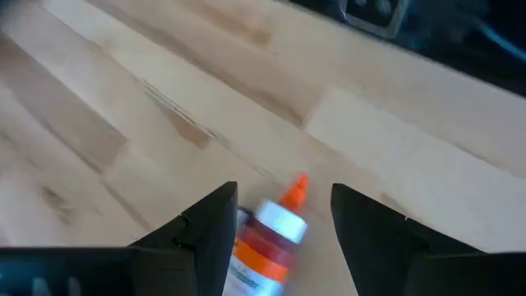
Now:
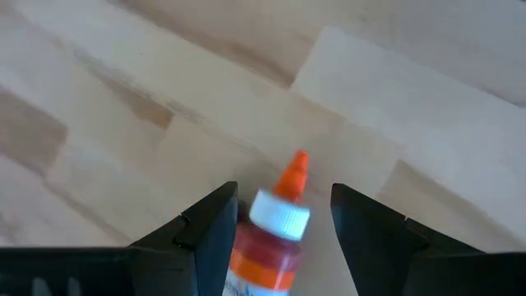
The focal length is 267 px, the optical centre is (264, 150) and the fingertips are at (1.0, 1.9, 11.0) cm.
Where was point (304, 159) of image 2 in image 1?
[305, 181]
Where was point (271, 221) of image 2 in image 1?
[273, 221]
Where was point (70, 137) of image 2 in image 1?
[128, 148]
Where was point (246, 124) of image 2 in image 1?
[263, 151]
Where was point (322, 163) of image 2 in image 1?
[319, 187]
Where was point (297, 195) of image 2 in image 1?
[296, 206]
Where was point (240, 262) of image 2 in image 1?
[246, 249]
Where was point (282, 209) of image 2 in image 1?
[283, 213]
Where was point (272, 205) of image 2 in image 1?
[275, 208]
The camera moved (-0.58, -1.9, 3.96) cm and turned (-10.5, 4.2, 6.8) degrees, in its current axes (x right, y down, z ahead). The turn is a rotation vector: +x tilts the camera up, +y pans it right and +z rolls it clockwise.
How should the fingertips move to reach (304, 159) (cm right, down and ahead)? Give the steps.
In image 1: (305, 181)
Lens distortion: small
Without the rotation = (305, 181) rotated by (10.5, -4.2, -6.8) degrees = (286, 128)
Parallax in y = 128 - 159 = -31 px
Pixels from centre = 128 - 150 = -22 px
Depth = (focal length * move down - pixels from centre * move ahead) / parallax = (267 * (-1.9) - (-22) * 3.96) / (-31) = (-507.3 - (-87.12)) / (-31) = -420.18 / (-31) = 13.6 cm
Right of the camera = (x - centre x) * depth / focal length = (304 - 264) * 13.6 / 267 = 2.0 cm
Down from the camera = (y - centre y) * depth / focal length = (159 - 150) * 13.6 / 267 = 0.5 cm
Offset = (right, down, depth) - fingertips = (2.0, 0.5, 13.6) - (1.0, 1.9, 11.0) = (1.0, -1.4, 2.6) cm
Between the fingers? no
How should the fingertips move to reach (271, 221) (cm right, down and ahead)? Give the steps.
In image 1: (273, 221)
Lens distortion: small
Without the rotation = (273, 221) rotated by (10.5, -4.2, -6.8) degrees = (259, 170)
Parallax in y = 170 - 221 = -51 px
Pixels from centre = 170 - 150 = 20 px
Depth = (focal length * move down - pixels from centre * move ahead) / parallax = (267 * (-1.9) - 20 * 3.96) / (-51) = (-507.3 - 79.2) / (-51) = -586.5 / (-51) = 11.5 cm
Right of the camera = (x - centre x) * depth / focal length = (271 - 264) * 11.5 / 267 = 0.3 cm
Down from the camera = (y - centre y) * depth / focal length = (221 - 150) * 11.5 / 267 = 3.1 cm
Offset = (right, down, depth) - fingertips = (0.3, 3.1, 11.5) - (1.0, 1.9, 11.0) = (-0.7, 1.2, 0.5) cm
Between the fingers? maybe
